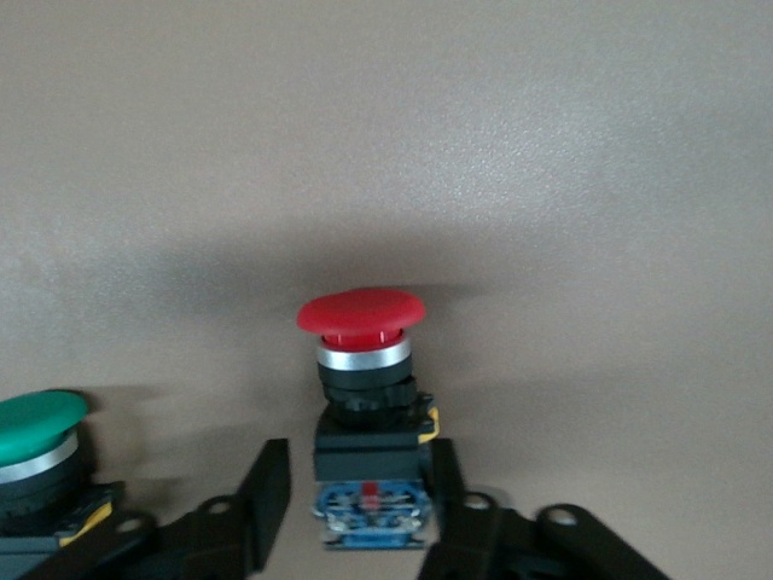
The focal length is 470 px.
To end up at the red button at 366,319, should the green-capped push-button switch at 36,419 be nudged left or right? right
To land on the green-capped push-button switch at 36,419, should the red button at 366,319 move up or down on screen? down
